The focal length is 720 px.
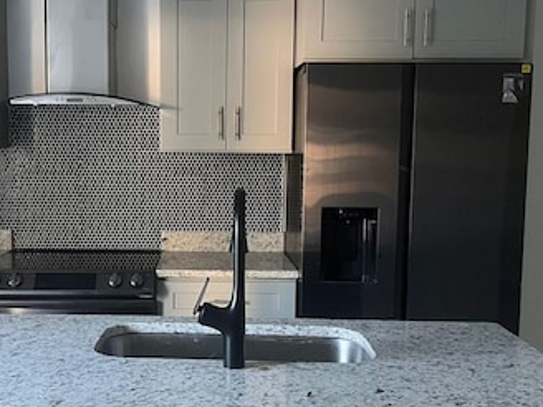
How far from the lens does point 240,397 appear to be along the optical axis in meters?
1.48

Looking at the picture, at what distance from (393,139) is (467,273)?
0.66 metres

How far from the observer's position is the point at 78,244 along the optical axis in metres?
3.73

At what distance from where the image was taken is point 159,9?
3.52 metres

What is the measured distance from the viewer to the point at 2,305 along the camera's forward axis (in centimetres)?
304

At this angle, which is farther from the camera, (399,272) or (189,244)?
(189,244)

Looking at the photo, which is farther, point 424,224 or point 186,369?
point 424,224

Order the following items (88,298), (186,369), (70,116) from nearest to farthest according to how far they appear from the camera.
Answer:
(186,369) → (88,298) → (70,116)

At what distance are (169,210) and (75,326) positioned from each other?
68.2 inches

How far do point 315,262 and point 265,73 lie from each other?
941 mm

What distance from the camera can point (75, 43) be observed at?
335cm

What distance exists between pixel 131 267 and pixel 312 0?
1414 mm

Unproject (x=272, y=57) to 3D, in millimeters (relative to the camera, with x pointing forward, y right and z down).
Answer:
(3453, -2, -687)

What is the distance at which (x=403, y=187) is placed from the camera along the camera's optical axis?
3153 millimetres

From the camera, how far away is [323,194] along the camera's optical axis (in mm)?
3133

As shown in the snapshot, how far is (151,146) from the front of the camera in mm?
3720

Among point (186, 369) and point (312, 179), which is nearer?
point (186, 369)

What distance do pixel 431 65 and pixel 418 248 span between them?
0.77 m

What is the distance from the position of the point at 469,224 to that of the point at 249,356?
1489 mm

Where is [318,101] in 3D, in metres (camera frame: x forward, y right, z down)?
(3.12, 0.19, -0.43)

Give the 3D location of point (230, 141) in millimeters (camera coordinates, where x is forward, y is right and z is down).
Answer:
(3473, -197, -295)

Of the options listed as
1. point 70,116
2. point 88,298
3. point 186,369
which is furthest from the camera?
point 70,116

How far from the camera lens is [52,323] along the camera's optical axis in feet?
6.84
